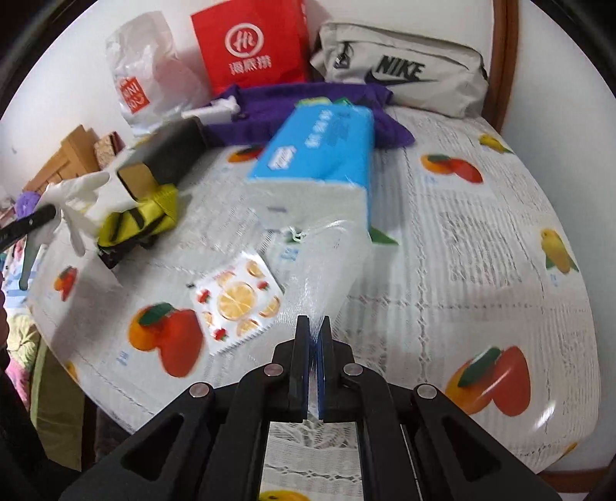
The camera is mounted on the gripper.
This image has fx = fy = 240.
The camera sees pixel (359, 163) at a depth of 6.1 inches.
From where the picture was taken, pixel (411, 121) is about 12.5 inches away.
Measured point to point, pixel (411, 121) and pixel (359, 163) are 10.4 inches apart.
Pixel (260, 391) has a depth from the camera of 2.6 inches.
